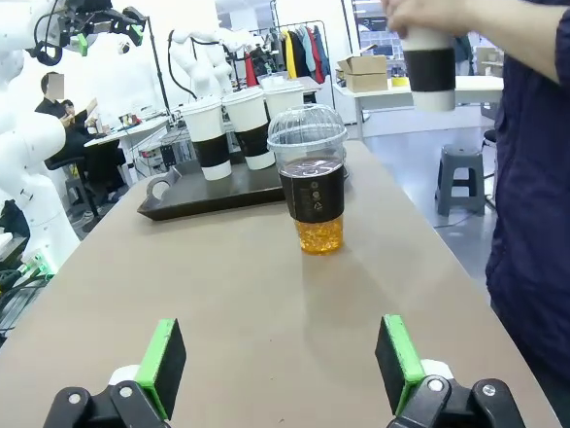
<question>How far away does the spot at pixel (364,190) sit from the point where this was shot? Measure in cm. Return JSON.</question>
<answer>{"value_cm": 58.5}</answer>
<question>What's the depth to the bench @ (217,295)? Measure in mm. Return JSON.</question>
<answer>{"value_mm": 392}</answer>
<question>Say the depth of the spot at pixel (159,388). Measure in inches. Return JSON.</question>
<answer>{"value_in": 3.9}</answer>
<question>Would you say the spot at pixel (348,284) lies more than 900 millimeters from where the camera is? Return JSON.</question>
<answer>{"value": false}</answer>
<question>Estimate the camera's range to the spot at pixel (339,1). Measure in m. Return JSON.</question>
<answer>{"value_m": 4.155}</answer>
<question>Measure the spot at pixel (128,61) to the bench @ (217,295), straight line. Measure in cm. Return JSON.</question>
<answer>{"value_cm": 249.1}</answer>
